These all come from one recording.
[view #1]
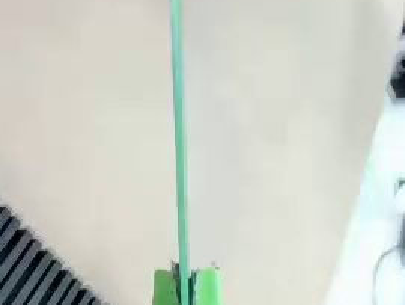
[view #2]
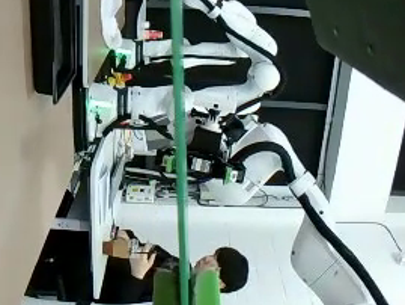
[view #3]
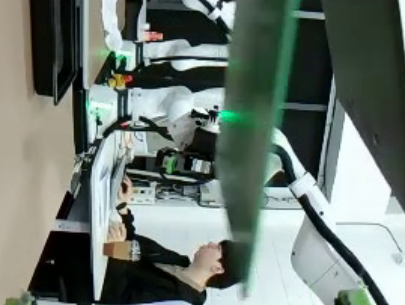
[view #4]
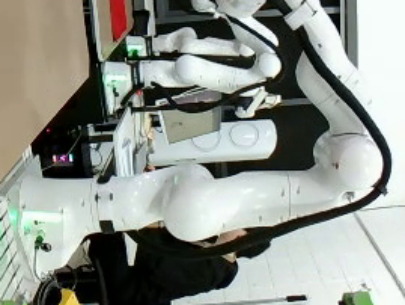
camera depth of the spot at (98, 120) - 204.7 cm.
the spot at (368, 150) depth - 101.8 cm.
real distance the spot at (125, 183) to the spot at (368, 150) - 47.6 cm.
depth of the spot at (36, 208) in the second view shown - 69.9 cm.
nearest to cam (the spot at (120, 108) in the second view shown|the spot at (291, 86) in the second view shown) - The spot at (120, 108) in the second view shown.
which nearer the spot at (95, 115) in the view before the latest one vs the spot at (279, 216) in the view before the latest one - The spot at (95, 115) in the view before the latest one.
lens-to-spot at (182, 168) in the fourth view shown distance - 107.1 cm.
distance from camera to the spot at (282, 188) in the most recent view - 101.0 cm.
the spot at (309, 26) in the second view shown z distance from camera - 491.0 cm.
